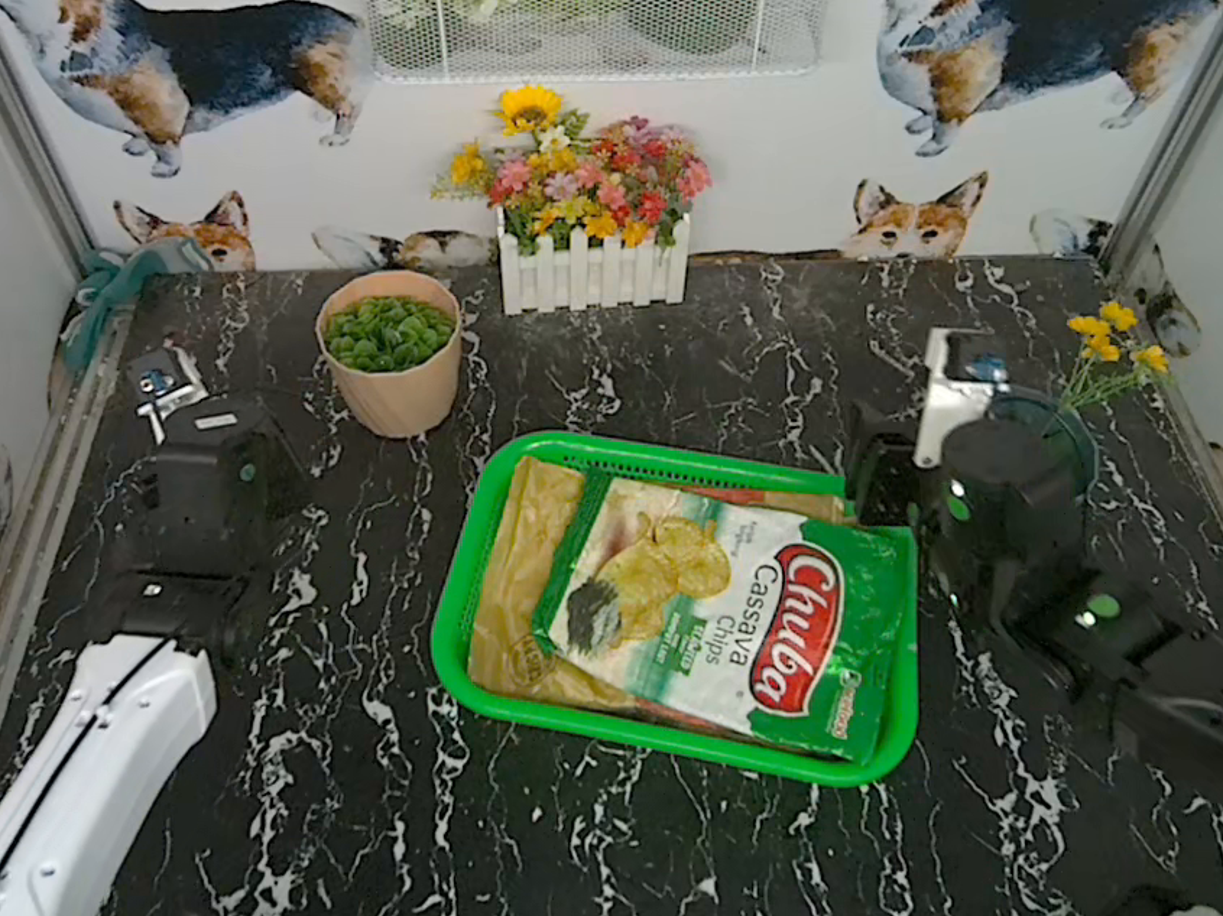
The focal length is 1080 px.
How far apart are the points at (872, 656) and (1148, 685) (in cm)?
30.1
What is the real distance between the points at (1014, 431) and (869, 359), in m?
0.550
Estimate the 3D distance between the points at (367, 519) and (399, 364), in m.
0.155
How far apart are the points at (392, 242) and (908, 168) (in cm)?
58.2
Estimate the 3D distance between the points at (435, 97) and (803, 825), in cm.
75.8
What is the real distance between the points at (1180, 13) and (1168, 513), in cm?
48.2
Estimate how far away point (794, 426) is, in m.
1.101
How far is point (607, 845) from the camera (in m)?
0.842
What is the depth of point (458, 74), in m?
0.922
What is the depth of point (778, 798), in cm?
86.3
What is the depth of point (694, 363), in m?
1.161
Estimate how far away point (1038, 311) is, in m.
1.204
